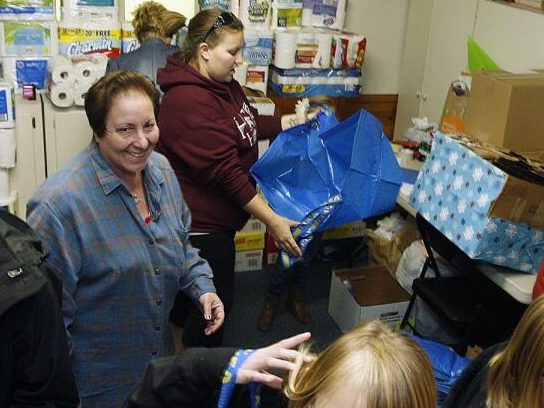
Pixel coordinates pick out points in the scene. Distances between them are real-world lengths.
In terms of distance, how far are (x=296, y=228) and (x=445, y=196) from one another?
607mm

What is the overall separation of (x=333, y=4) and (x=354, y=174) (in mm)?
2121

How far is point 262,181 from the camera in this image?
3.03 m

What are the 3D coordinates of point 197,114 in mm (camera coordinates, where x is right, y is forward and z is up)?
(-260, 2626, 317)

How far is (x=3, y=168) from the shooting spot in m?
4.09

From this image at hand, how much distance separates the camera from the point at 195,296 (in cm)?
207

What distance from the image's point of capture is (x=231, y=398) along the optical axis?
47.9 inches

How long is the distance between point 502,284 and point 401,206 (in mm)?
1053

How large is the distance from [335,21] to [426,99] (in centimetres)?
79

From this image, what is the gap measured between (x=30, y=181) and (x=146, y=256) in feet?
8.50

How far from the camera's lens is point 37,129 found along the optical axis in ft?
13.8

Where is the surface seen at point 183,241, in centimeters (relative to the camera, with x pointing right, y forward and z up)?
(-25, 213, -11)

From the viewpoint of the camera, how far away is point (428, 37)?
187 inches

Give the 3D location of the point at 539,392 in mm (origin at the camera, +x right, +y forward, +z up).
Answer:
(547, 1429, -386)

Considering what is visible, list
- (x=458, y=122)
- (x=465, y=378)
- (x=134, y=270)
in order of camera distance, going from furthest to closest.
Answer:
(x=458, y=122), (x=134, y=270), (x=465, y=378)

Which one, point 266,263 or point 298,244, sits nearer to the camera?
point 298,244

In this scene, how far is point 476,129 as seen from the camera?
3320 millimetres

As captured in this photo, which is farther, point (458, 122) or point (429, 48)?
point (429, 48)

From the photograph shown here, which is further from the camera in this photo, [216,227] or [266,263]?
[266,263]

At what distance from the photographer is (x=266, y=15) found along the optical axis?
4.48 meters

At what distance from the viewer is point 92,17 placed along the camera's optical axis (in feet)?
13.7

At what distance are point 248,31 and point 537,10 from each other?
1.67 metres

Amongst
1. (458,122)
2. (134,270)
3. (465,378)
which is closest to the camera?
(465,378)
